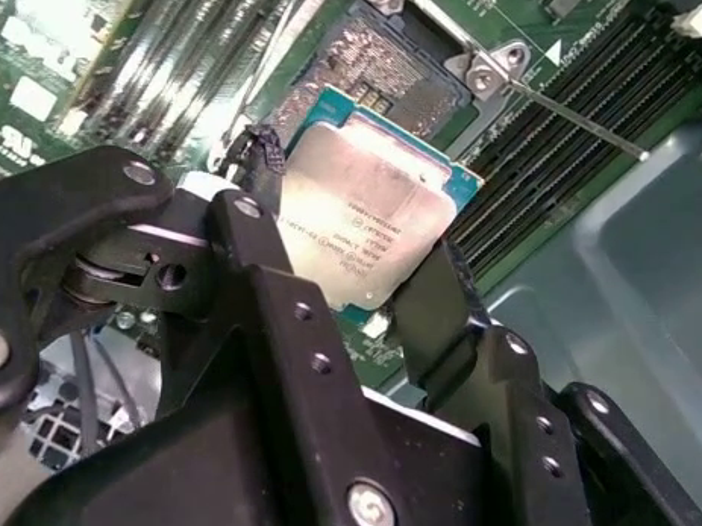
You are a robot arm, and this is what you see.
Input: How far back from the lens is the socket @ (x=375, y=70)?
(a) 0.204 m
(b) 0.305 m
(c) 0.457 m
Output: (a)
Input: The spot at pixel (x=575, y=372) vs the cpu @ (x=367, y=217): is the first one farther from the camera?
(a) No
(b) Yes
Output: (b)
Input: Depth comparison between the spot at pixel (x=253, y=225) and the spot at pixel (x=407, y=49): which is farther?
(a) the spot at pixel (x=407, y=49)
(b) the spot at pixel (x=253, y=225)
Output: (a)
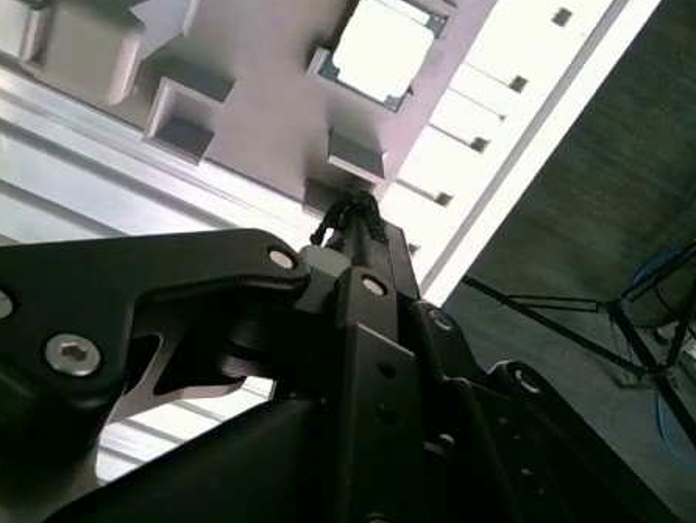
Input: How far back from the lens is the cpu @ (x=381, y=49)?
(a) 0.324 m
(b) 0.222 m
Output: (a)
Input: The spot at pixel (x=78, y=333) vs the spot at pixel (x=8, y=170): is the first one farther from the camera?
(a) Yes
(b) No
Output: (b)
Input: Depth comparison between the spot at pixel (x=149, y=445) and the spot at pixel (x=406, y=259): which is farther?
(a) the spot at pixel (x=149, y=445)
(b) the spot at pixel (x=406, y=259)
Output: (a)
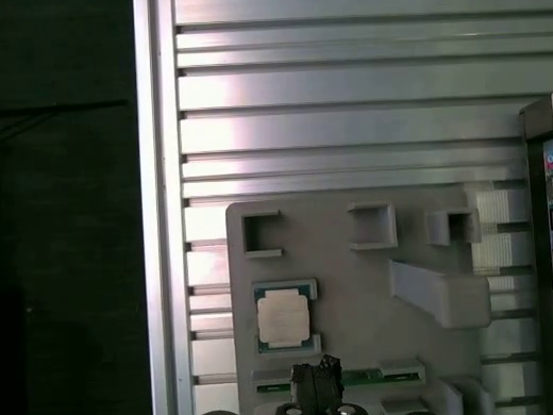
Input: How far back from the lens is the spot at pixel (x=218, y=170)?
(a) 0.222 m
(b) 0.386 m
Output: (b)
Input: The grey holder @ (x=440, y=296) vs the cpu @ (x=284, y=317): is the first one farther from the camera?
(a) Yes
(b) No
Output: (b)
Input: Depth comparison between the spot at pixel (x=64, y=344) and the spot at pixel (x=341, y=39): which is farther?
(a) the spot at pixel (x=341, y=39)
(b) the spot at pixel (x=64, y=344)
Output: (b)
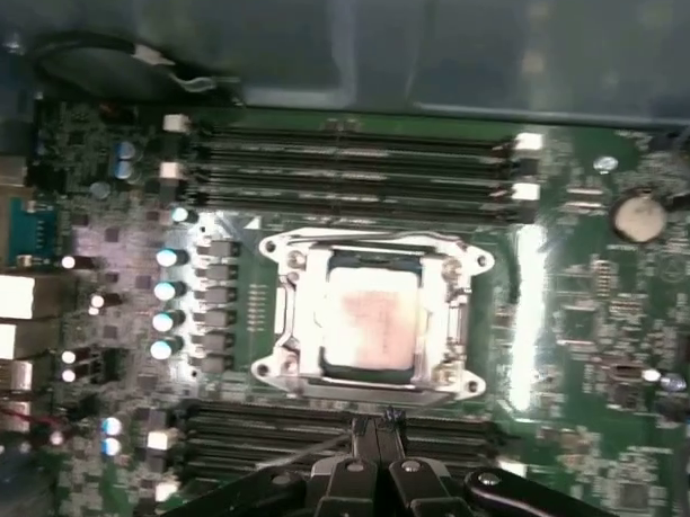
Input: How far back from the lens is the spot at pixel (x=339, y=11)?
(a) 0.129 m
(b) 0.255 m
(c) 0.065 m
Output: (a)
